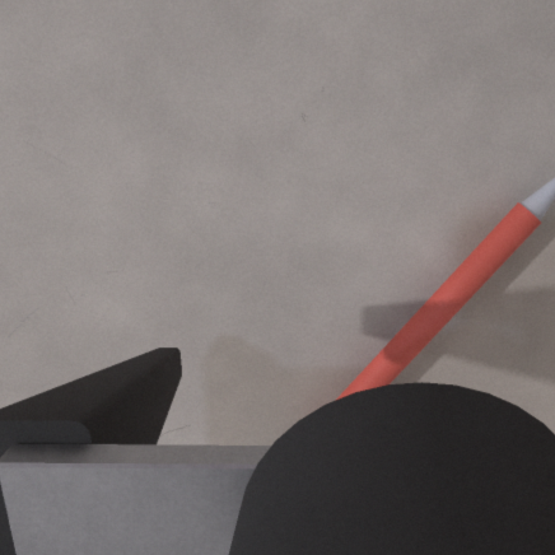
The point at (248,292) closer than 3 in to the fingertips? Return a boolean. true
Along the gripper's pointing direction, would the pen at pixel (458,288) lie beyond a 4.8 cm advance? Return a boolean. false
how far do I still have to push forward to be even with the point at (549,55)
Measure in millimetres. 40 mm
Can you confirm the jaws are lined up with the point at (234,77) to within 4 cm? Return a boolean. false
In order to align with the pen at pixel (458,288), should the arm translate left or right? right
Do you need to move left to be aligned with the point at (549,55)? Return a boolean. false
